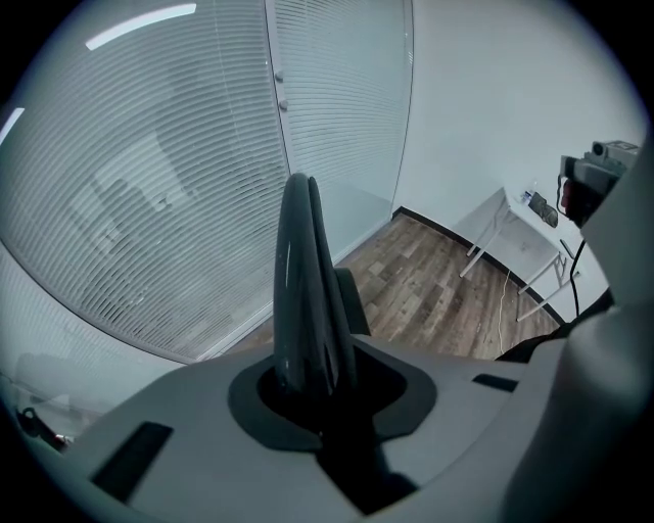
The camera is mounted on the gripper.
What's the distance from my viewpoint to the surface at (371, 272)? Report lengths in metres.

1.274 m

How far off is the surface at (257, 315) from whoever took this picture? Report lengths in metres.

0.999 m

the surface at (248, 319) vs the surface at (437, 215), which is further away

the surface at (437, 215)

Which is at less depth: the surface at (440, 265) or the surface at (266, 149)?

the surface at (266, 149)

Report the depth value at the surface at (357, 128). Report lengths in metres.

0.690 m

